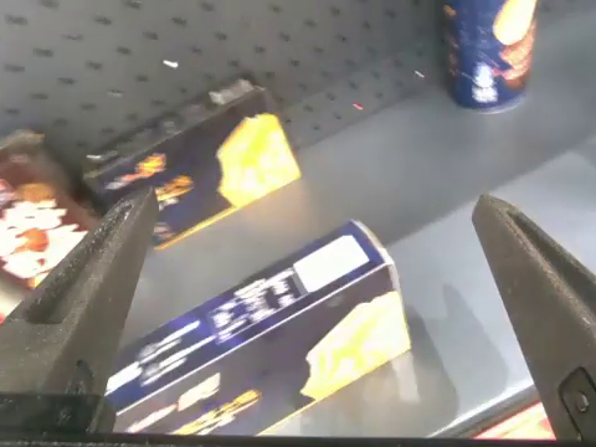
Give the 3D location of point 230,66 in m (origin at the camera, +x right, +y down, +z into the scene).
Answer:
(-0.059, -0.138, 0.355)

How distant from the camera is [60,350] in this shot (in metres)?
0.068

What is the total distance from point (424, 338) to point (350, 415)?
71 millimetres

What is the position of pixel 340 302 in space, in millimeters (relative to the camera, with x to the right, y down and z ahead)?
(22, 39, 202)

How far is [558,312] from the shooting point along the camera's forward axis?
0.277 ft

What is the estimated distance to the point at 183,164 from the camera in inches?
13.84

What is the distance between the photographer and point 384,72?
41.8 cm

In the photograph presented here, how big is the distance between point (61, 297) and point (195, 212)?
31.8 cm

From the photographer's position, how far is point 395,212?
352 millimetres

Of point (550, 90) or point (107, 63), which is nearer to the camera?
point (107, 63)

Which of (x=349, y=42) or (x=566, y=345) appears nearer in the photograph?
(x=566, y=345)

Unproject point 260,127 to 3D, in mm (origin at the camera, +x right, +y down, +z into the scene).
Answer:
(-33, -85, 357)

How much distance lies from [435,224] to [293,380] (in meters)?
0.176

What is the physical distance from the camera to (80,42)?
0.298 m

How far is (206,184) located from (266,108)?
0.089 metres

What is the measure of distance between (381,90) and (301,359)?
1.018 feet

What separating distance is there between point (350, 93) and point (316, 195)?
116 millimetres

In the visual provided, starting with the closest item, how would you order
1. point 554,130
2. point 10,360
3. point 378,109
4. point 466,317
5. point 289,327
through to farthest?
1. point 10,360
2. point 289,327
3. point 466,317
4. point 554,130
5. point 378,109

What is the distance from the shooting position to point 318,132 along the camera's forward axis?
1.420 ft

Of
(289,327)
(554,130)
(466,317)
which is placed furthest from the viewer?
(554,130)

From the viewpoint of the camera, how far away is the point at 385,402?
259 millimetres

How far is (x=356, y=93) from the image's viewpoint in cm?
42.1

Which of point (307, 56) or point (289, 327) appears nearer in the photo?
point (289, 327)
